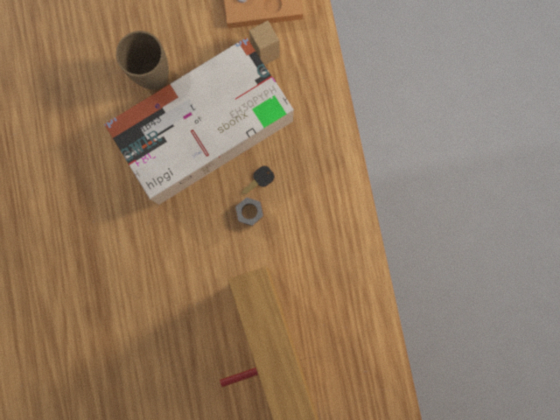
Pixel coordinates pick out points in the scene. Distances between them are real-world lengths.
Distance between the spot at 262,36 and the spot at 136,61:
6.6 inches
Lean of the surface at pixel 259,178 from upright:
89°
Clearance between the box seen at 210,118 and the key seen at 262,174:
1.1 inches
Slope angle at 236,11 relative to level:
0°
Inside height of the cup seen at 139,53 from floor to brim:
3.0 inches
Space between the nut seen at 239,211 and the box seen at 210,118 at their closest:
2.2 inches
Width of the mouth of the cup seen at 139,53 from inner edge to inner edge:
2.0 inches
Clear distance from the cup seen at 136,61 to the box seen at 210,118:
0.5 inches
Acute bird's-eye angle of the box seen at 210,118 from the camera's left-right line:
32°
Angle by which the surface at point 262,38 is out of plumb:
90°
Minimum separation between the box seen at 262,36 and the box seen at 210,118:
0.2 inches
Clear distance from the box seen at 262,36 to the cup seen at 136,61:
4.2 inches
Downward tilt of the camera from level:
84°
